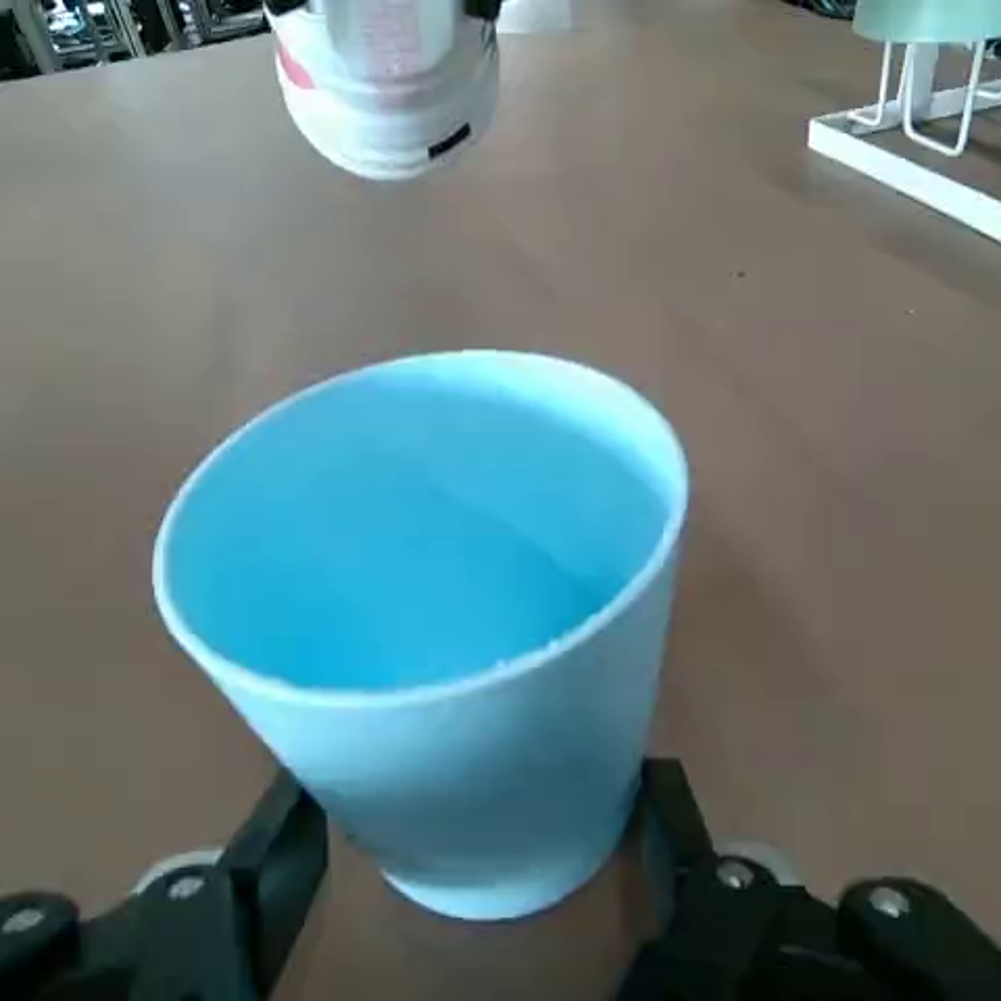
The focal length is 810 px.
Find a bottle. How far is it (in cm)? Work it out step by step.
Pixel: (382, 82)
Edges: (282, 90), (497, 90)
Apparent size = 497 - 282 = 215 px
Real size ≈ 6.3 cm
Depth = focal length · real size / apparent size = 810 · 6.3 / 215 = 23.7 cm
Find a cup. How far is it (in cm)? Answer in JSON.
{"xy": [420, 605], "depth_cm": 16.7}
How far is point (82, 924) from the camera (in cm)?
10.4
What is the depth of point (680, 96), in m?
0.57
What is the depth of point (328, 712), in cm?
9.2
